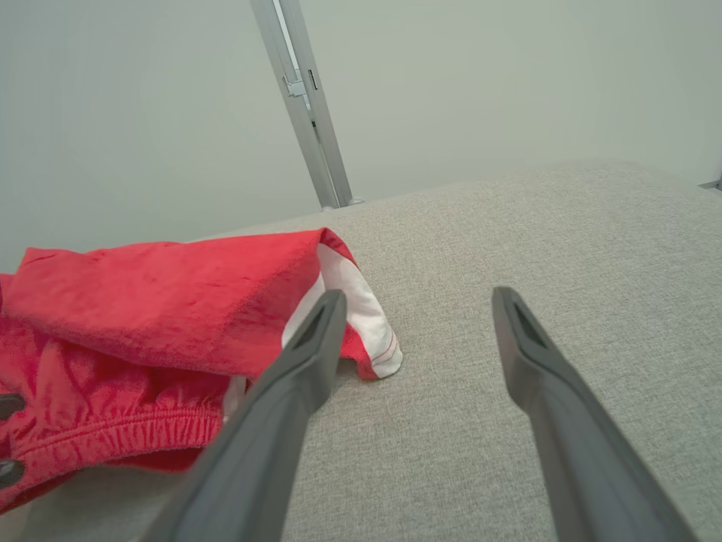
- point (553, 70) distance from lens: 0.659m
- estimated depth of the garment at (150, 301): 0.186m
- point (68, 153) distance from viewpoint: 0.697m
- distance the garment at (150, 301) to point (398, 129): 0.623m
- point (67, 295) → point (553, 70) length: 0.796m
